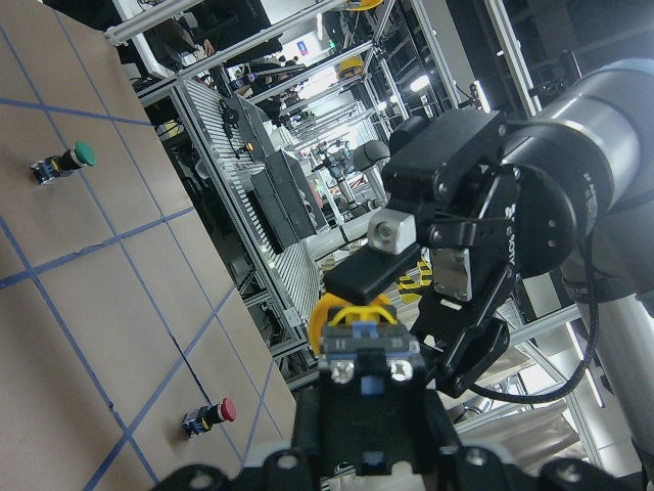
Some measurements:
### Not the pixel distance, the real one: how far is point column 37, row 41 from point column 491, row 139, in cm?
Just about 92.3 cm.

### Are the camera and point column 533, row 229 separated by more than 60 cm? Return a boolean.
false

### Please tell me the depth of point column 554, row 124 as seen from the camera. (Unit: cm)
I'd say 26.5 cm.

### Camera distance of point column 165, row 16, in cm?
It's 118.5 cm away.

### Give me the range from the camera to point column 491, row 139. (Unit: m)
It's about 0.214 m away.

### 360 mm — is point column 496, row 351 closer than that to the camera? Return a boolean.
true

